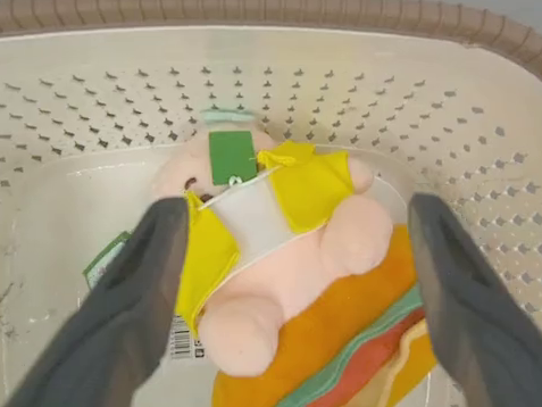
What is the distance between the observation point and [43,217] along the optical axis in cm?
32.9

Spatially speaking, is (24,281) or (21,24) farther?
(24,281)

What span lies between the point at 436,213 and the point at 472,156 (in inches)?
6.37

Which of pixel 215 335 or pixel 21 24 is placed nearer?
pixel 21 24

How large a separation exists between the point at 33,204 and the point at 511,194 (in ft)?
0.843

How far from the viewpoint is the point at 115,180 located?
1.073 ft

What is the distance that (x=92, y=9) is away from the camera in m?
0.184

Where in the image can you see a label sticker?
[106, 262]

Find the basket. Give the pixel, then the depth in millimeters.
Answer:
(157, 3), 181 millimeters

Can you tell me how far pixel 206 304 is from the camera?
247mm

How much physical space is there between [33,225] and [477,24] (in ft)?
0.868

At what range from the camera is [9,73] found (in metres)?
0.214

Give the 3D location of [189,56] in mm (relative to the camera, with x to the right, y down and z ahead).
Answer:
(-31, -55, 209)

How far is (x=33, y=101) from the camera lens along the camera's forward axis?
242 millimetres

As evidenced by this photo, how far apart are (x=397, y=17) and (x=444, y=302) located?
0.131 meters

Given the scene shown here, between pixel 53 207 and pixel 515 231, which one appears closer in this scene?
pixel 515 231

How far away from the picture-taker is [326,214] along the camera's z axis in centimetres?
25.4

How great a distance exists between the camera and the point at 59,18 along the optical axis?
0.186 meters

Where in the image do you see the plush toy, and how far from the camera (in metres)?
[305, 318], 0.240 metres

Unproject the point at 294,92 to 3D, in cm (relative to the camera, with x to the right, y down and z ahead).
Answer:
(1.0, -4.8, 23.8)
